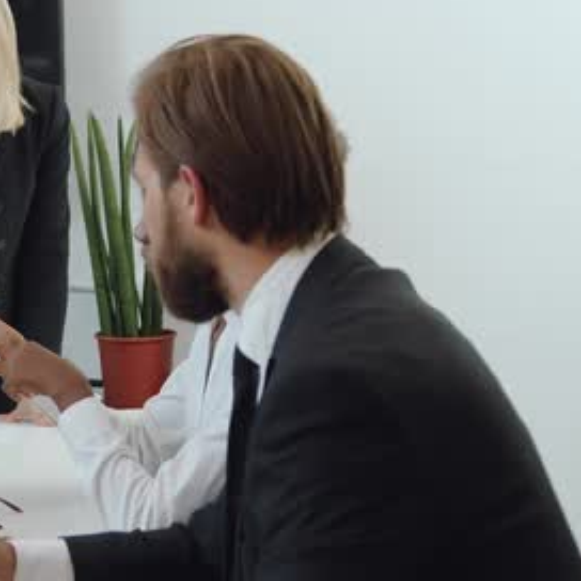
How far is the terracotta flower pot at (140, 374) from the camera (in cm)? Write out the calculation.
Endpoints: (99, 357), (173, 357)
Real size ≈ 19.9 cm
Size in the image = 173 - 99 = 74 px
Focal length ≈ 1270 px
Distance from the camera = focal length × real size / size in the image = 1270 × 19.9 / 74 = 341.5 cm
